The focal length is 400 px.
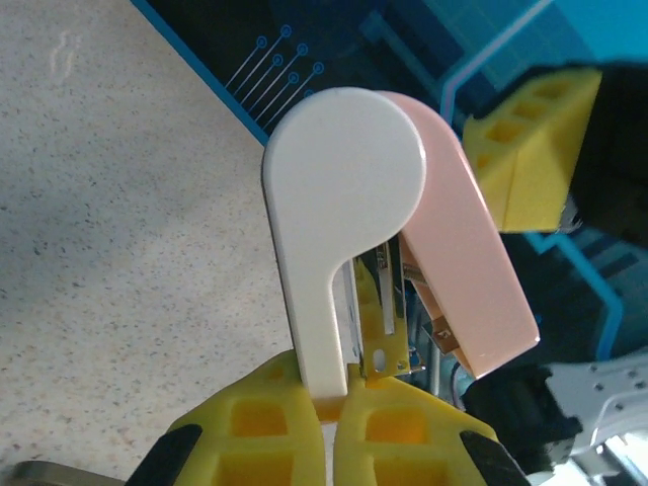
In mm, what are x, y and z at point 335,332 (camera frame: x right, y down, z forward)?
(2, 16, 70)

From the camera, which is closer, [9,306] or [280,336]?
[9,306]

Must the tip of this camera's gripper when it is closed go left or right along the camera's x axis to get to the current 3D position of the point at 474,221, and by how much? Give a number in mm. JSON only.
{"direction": "right", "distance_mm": 25}

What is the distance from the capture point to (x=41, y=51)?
1.221 feet

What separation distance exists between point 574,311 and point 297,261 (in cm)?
70.8

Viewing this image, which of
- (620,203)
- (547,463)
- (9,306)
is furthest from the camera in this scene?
(547,463)

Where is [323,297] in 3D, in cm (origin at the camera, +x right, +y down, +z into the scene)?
(0.0, 0.9, 6.8)

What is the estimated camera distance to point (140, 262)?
1.012ft

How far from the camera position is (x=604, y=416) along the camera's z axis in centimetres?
31.3

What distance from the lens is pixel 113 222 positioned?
1.029 feet

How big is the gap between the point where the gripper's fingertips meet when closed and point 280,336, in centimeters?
29.0

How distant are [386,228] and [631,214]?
13.2 cm

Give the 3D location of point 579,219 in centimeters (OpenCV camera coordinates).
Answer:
(10.4, -0.9, 15.9)

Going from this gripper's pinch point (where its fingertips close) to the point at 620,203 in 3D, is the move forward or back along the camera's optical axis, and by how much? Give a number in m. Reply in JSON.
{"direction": "forward", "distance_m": 0.054}

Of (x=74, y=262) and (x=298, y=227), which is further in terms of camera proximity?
(x=74, y=262)

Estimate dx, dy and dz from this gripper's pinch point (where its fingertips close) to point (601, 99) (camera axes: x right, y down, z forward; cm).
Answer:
(8.9, -8.1, 3.4)

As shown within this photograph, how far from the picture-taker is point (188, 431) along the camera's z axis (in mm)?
61

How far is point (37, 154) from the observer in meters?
0.300

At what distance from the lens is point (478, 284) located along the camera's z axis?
7.3 cm

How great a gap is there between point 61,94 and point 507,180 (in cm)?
39.6

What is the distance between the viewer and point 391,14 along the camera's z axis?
0.549m

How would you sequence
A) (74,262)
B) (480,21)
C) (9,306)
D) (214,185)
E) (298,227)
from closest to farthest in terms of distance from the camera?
(298,227) → (9,306) → (74,262) → (214,185) → (480,21)

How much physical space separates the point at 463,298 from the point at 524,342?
0.056ft

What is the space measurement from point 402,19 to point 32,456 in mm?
604

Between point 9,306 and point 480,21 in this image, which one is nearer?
point 9,306

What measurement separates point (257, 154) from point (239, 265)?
23.6 cm

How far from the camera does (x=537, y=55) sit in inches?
20.41
